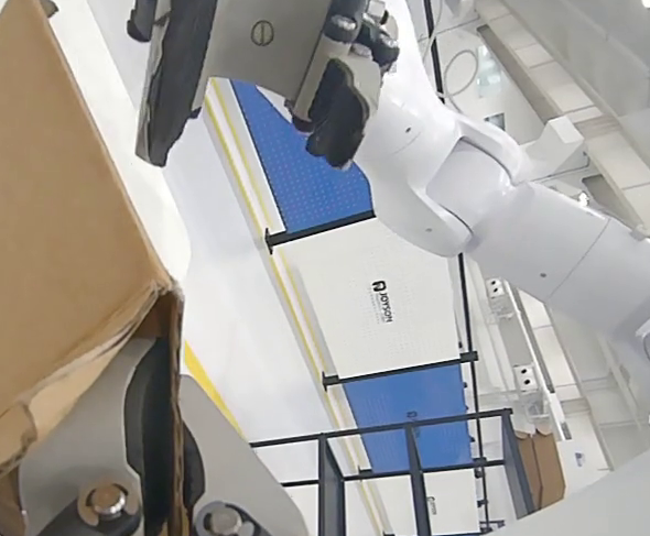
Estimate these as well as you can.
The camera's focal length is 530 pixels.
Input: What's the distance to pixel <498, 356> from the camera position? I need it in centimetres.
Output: 480.4cm
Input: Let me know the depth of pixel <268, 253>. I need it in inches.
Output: 142.9in
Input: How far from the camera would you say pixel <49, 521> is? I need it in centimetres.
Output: 7.4cm
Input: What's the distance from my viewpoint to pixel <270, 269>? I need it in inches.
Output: 141.9in
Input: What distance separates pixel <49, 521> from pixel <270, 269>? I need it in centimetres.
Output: 354.4cm
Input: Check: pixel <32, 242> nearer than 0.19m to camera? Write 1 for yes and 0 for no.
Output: 1
